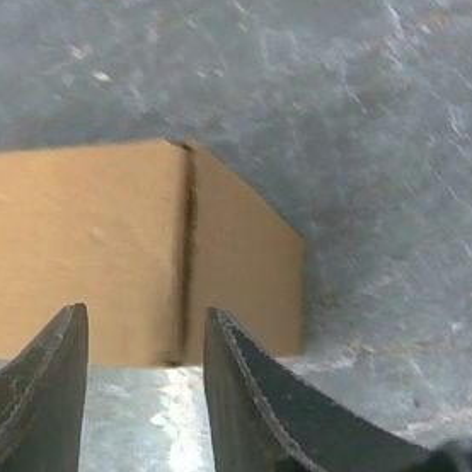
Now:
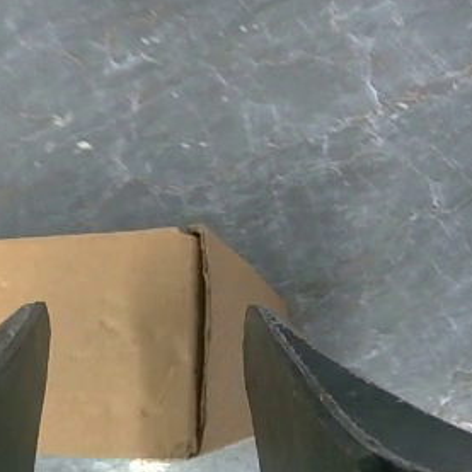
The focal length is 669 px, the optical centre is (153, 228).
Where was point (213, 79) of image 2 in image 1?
[231, 6]
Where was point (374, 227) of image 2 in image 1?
[390, 153]
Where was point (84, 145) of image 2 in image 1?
[102, 77]
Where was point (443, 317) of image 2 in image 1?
[459, 244]
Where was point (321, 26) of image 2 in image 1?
out of view
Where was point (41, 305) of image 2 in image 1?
moved
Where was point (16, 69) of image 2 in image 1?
[35, 2]
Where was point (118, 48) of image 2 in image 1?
out of view
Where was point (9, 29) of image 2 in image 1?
out of view
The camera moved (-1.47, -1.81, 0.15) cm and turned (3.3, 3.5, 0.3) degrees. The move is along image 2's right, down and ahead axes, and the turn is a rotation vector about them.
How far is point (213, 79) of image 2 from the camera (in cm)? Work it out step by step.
Same point in image 1: (231, 6)
Lens distortion: small
Without the rotation = (231, 6) rotated by (-3.3, -3.5, -0.3) degrees = (188, 49)
Shift in y = 49 - 79 = -30 px
Pixels from centre = 49 - 228 = -179 px
Depth = (focal length · move down - pixels from centre · move ahead) / shift = (669 · (-1.81) - (-179) · 0.15) / (-30) = (-1210.89 - (-26.85)) / (-30) = -1184.04 / (-30) = 39.5 cm
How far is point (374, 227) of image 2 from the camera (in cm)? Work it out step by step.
Same point in image 1: (390, 153)
Lens distortion: small
Without the rotation = (390, 153) rotated by (-3.3, -3.5, -0.3) degrees = (344, 192)
Shift in y = 192 - 227 = -35 px
Pixels from centre = 192 - 228 = -36 px
Depth = (focal length · move down - pixels from centre · move ahead) / shift = (669 · (-1.81) - (-36) · 0.15) / (-35) = (-1210.89 - (-5.4)) / (-35) = -1205.49 / (-35) = 34.4 cm
